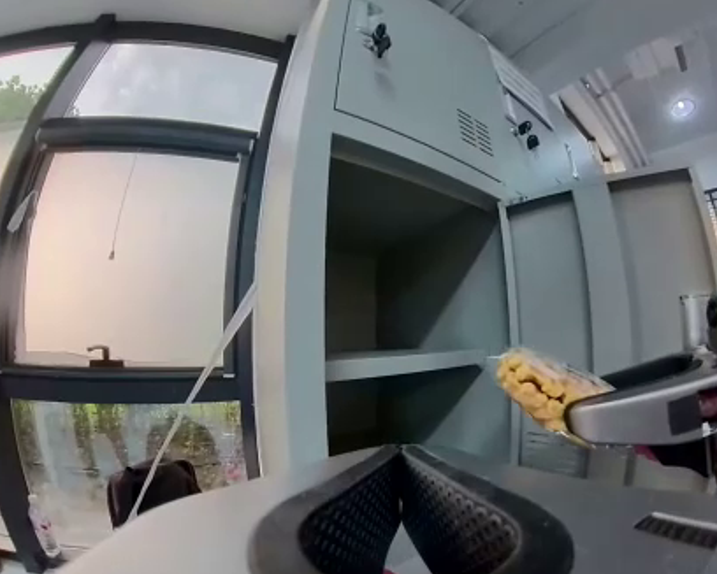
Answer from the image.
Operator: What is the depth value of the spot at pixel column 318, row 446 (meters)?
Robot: 0.175 meters.
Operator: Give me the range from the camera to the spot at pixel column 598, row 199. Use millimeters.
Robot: 238 millimeters.
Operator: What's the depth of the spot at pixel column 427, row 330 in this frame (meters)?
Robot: 0.482 meters.
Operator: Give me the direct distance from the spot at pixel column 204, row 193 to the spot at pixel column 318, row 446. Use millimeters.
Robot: 930 millimeters.
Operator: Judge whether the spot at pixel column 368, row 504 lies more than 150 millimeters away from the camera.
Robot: No.
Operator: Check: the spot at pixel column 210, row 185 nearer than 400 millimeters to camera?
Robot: No.
